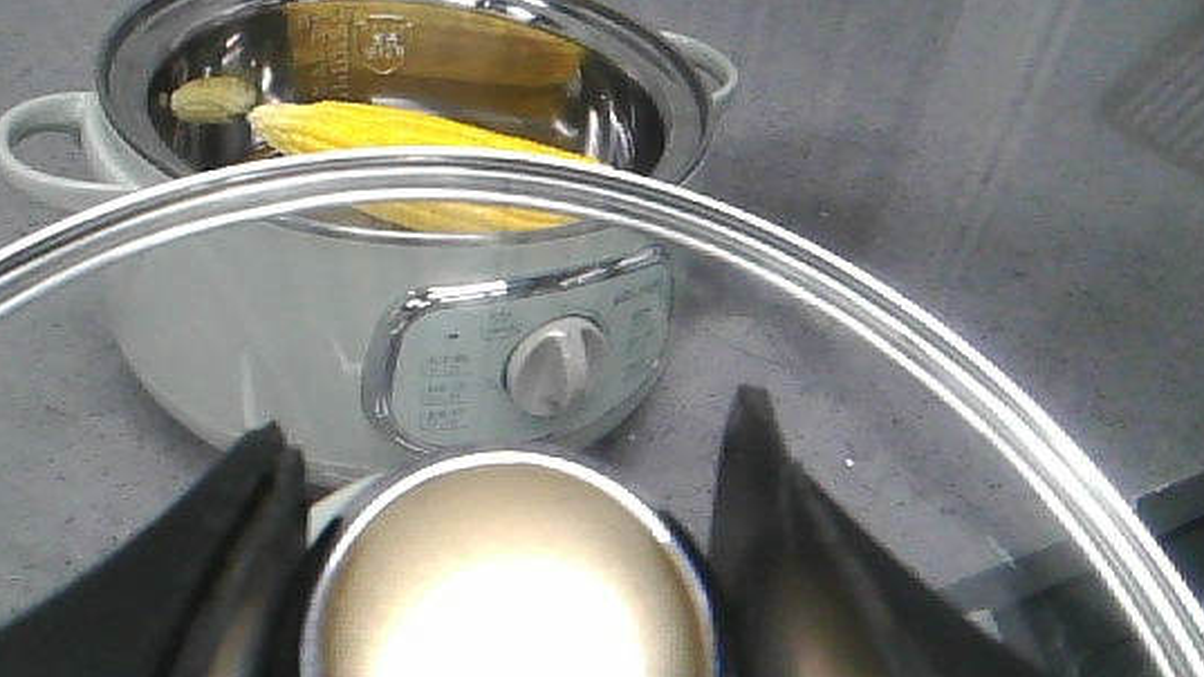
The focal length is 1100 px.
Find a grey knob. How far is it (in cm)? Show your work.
Location: (554, 366)
Endpoints: (517, 404), (597, 325)
Span in the image = sqrt((597 - 517)^2 + (404 - 325)^2) = 112 px
Actual span ≈ 3.8 cm
Depth = focal length * actual span / span in the image = 1100 * 3.8 / 112 = 37.3 cm
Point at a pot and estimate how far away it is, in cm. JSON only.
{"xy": [438, 341], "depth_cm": 35.5}
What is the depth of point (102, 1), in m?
0.761
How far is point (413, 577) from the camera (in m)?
0.099
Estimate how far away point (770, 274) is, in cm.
20.4
